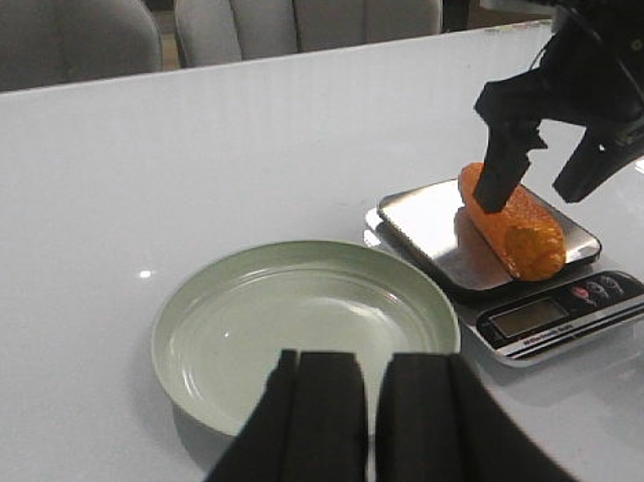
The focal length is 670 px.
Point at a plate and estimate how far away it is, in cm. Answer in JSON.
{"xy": [297, 294], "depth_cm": 50.1}
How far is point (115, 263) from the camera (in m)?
0.541
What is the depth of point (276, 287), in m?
0.505
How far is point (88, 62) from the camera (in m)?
1.035
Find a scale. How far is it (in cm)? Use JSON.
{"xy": [527, 321], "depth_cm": 46.4}
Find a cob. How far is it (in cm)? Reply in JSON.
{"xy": [524, 232], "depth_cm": 46.3}
